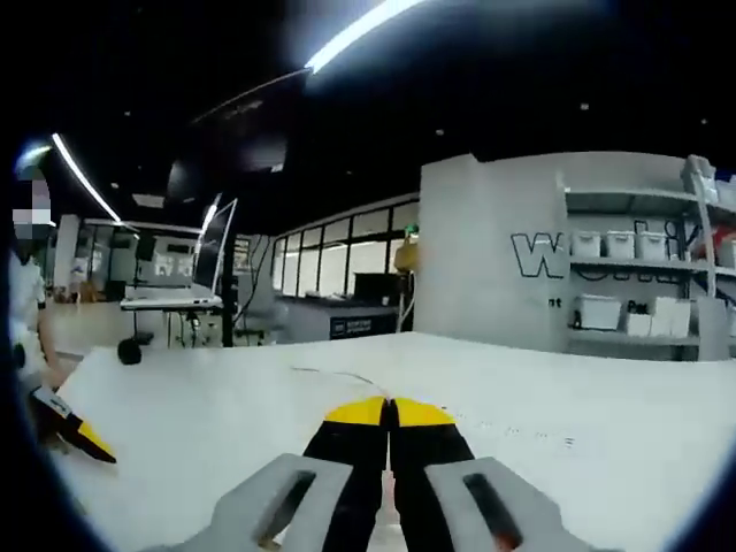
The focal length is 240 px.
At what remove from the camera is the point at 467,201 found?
2587 mm

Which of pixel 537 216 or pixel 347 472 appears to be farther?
pixel 537 216

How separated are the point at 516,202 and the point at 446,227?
2.905ft

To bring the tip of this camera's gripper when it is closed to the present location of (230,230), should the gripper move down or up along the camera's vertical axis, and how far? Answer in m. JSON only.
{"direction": "up", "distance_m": 0.189}

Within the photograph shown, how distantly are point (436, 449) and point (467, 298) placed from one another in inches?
104.76

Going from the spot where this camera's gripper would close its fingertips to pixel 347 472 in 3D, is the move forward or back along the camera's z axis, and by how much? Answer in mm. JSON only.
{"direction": "back", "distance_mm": 75}

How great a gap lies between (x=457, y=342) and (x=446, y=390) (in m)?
0.52

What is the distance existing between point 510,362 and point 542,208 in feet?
7.36

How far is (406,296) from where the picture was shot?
8.942ft

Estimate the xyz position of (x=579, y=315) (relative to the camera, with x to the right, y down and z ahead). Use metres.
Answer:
(1.736, 0.262, 1.593)

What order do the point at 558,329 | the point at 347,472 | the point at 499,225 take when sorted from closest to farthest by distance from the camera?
the point at 347,472 < the point at 558,329 < the point at 499,225

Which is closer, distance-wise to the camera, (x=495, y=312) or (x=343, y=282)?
(x=495, y=312)

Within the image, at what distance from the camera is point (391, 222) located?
4.03 meters

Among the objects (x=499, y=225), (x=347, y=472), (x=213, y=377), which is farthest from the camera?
(x=499, y=225)

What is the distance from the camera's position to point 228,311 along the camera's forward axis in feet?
2.07

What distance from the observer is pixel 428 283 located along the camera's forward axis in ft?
9.26

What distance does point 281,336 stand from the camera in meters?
2.50

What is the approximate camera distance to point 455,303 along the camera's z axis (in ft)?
8.60

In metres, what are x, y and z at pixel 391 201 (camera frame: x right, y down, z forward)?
(0.187, -1.452, 4.023)

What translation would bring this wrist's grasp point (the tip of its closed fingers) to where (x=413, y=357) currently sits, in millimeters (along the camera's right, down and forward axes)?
(83, 151, 550)

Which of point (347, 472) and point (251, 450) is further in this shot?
point (251, 450)

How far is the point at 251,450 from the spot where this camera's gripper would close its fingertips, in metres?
0.21

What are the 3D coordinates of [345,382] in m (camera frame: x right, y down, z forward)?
(-0.070, 0.192, 0.453)

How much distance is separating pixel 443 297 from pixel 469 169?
5.241 feet

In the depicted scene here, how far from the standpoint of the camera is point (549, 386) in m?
0.40

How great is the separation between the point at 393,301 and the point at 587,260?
2.05m

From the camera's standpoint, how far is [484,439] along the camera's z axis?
249 millimetres
